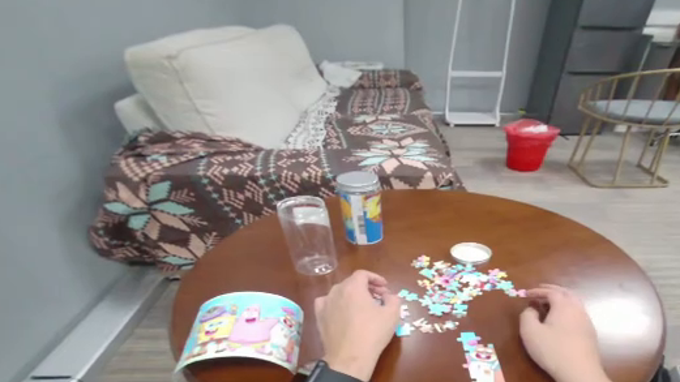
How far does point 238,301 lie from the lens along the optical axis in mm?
416

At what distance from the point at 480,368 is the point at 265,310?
0.222 meters

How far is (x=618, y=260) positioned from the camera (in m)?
0.492

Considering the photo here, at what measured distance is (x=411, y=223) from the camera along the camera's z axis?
642mm

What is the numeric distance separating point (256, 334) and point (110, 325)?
3.434 feet

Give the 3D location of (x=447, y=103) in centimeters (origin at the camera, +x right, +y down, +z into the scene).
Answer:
(85.8, -89.2, 341.1)

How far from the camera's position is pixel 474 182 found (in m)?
2.222

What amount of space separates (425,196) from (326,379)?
0.453 m

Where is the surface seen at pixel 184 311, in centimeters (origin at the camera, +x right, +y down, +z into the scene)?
(-17.7, 18.4, 48.1)

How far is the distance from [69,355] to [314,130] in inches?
51.60

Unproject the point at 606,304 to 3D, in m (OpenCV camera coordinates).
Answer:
(0.304, 0.165, 0.395)

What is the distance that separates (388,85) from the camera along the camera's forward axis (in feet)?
9.208

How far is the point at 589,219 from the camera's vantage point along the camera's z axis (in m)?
1.710

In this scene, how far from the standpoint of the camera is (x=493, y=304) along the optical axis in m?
0.412

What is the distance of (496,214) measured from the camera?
62.7cm

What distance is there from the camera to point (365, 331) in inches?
13.42
